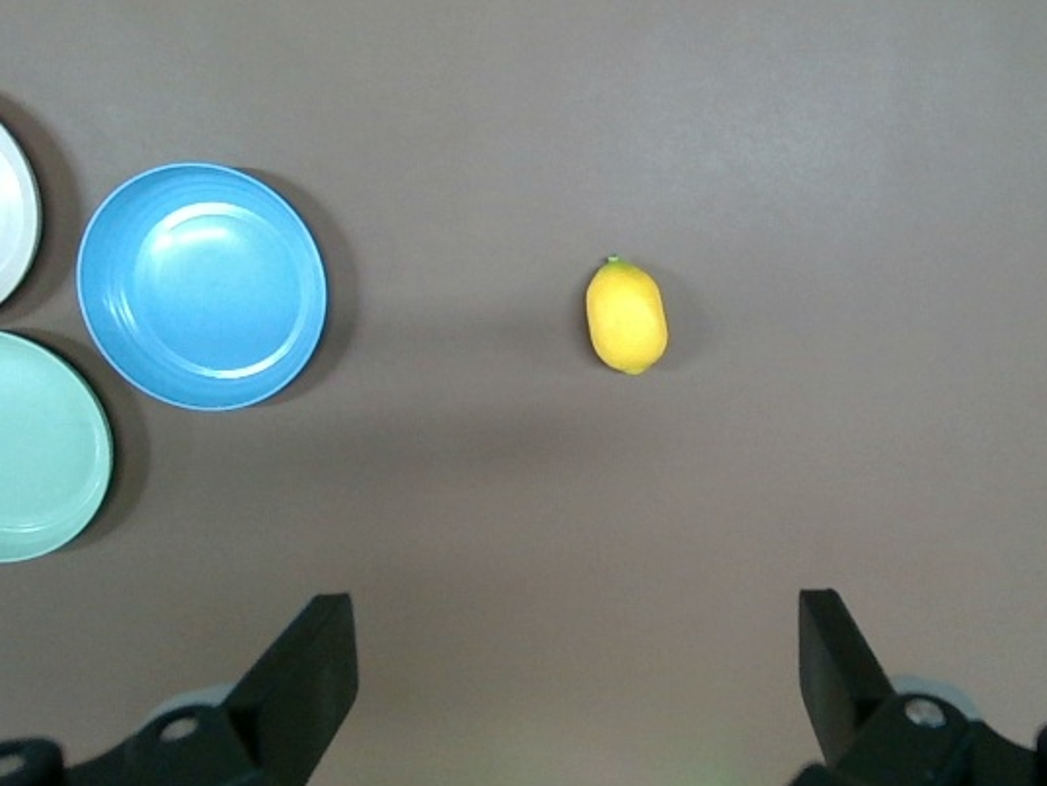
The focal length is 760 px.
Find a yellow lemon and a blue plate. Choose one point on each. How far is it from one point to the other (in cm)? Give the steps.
Yellow lemon: pixel (620, 295), depth ~ 56.8 cm
Blue plate: pixel (201, 270), depth ~ 61.2 cm
Difference in the image plane ~ 34.4 cm
Depth difference = 61.2 - 56.8 = 4.4 cm
Total distance = sqrt(difference in the image plane**2 + depth difference**2) = sqrt(34.4**2 + 4.4**2) = 34.7 cm
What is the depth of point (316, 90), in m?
0.597
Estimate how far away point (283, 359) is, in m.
0.614
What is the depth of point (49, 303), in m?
0.625
